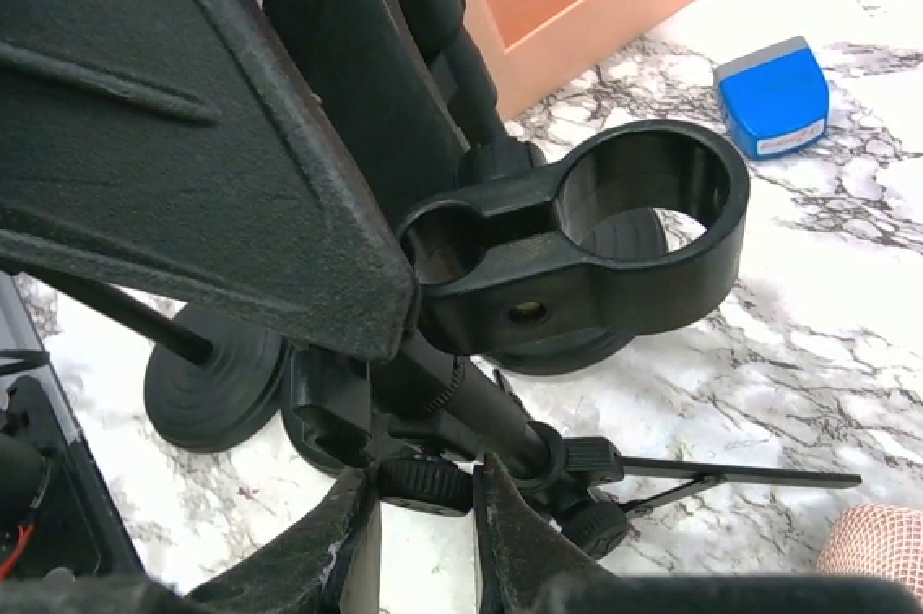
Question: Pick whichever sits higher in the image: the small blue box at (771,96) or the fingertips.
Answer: In the image, the small blue box at (771,96) appears higher than the fingertips.

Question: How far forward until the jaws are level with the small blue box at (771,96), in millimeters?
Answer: Along the tool axis, the small blue box at (771,96) sits beyond the tool tip by 215 mm.

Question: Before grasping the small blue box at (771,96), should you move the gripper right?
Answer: Yes.

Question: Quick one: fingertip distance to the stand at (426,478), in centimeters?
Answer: The straight-line distance between the gripper tips and the stand at (426,478) is 1.9 cm.

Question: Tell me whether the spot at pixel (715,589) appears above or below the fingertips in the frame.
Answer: The spot at pixel (715,589) appears below the fingertips in the frame.

